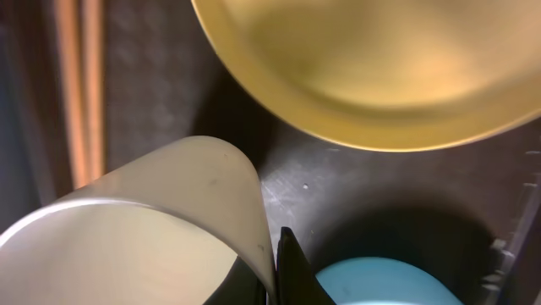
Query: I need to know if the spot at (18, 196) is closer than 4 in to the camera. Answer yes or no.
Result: no
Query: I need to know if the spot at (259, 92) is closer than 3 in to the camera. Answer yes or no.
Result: no
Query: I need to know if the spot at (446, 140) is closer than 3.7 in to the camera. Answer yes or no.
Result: no
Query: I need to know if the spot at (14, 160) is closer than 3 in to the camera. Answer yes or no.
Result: no
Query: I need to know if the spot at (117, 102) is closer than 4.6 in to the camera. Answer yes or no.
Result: no
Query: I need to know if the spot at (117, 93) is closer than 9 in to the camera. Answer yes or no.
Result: yes
